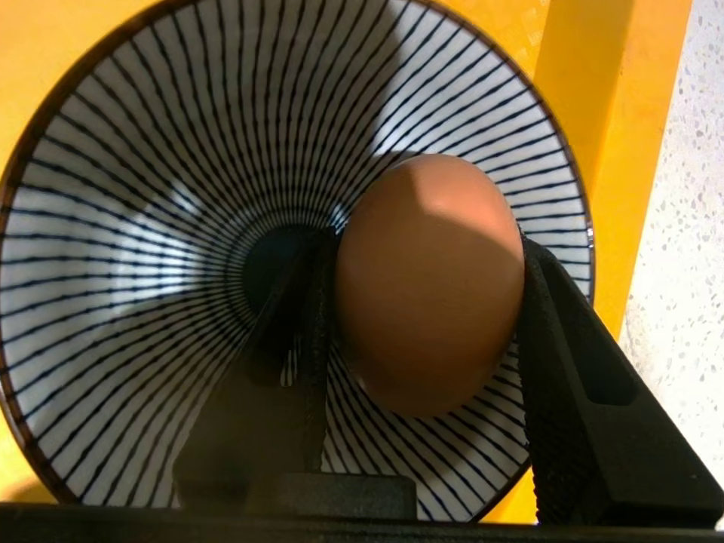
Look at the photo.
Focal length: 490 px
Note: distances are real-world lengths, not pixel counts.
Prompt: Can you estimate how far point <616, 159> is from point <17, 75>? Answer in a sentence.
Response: Measured in 3D, the distance from point <17, 75> to point <616, 159> is 17.0 cm.

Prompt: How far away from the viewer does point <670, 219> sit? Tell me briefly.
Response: Point <670, 219> sits 20.4 cm from the camera.

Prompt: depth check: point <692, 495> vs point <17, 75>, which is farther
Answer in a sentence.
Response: Out of point <692, 495> and point <17, 75>, the one further from the camera is point <17, 75>.

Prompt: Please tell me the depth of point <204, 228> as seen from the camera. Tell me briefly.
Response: Point <204, 228> lies at roughly 12.3 cm from the camera.

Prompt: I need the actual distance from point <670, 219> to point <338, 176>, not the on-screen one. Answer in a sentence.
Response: Taking depth into account, point <670, 219> and point <338, 176> are 15.6 cm apart.

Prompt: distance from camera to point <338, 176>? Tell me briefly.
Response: Measured from the camera, point <338, 176> is 13.5 cm away.

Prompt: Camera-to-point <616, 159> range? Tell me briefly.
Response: The z-distance from the camera to point <616, 159> is 15.4 cm.

